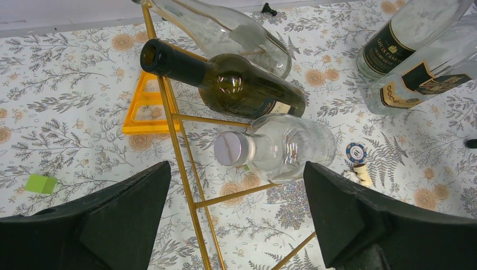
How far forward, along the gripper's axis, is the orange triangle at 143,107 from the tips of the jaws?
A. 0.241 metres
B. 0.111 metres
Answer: A. 0.241 metres
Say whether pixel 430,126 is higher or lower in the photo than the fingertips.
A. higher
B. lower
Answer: A. higher
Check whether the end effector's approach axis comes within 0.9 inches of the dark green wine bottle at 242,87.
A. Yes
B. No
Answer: B. No
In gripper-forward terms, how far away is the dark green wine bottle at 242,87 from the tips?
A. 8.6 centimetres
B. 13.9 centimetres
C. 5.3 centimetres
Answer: B. 13.9 centimetres
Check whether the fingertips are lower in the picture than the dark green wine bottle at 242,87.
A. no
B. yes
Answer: B. yes
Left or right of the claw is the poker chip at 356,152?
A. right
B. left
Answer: A. right
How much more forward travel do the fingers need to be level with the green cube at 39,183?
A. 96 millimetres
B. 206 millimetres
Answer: A. 96 millimetres
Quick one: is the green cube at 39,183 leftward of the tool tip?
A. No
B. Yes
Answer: B. Yes
